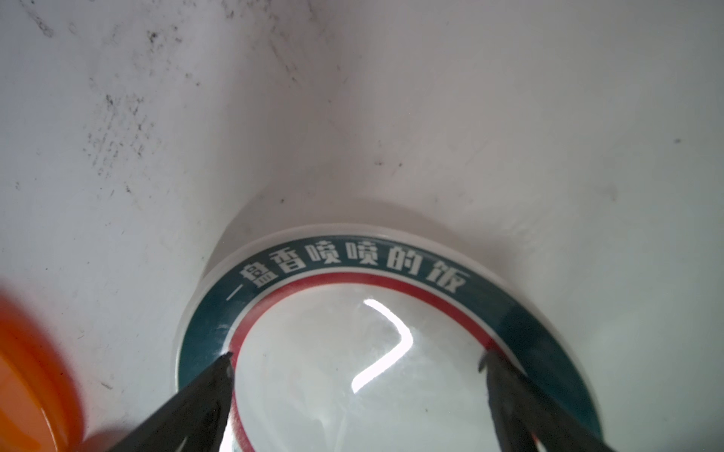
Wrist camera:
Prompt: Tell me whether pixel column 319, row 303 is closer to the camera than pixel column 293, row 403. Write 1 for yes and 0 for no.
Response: 1

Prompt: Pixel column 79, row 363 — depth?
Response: Around 16.4 cm.

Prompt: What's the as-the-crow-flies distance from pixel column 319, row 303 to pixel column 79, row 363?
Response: Close to 17.9 cm.

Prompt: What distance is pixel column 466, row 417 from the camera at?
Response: It's about 11.5 cm away.

